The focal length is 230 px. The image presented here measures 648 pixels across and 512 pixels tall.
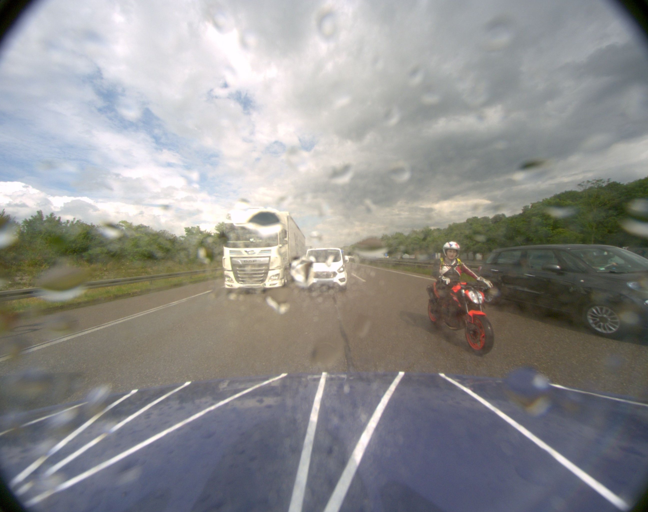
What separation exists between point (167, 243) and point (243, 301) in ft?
75.1

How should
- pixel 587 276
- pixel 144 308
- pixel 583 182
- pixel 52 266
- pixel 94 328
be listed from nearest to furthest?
pixel 587 276, pixel 94 328, pixel 144 308, pixel 52 266, pixel 583 182

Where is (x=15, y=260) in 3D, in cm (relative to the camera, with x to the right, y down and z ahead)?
(-1807, 10, 1326)

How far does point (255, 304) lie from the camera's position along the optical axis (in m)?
8.82

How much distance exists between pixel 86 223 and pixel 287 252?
792 inches

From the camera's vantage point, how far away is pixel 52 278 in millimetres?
13945

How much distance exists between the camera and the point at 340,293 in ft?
33.3

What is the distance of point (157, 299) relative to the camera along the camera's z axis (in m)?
10.0

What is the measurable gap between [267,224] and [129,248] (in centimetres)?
1867

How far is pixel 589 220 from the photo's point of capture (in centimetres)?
3324

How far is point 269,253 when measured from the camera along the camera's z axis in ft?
31.6

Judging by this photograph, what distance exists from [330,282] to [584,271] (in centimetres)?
740

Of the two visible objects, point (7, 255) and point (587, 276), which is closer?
point (587, 276)

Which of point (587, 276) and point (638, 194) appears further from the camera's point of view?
point (638, 194)

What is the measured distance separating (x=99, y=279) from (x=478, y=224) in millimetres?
68588

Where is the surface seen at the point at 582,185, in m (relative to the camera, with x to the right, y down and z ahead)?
(38.97, -11.01, 34.44)

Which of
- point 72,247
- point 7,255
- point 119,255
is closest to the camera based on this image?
point 7,255

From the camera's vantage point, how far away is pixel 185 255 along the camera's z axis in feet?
98.8

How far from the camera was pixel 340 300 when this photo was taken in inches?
333

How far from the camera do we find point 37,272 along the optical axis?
13541 millimetres

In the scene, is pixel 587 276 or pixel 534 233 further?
pixel 534 233

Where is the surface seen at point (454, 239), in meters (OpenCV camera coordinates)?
(34.45, -5.16, 60.52)

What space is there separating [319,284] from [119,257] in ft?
65.5
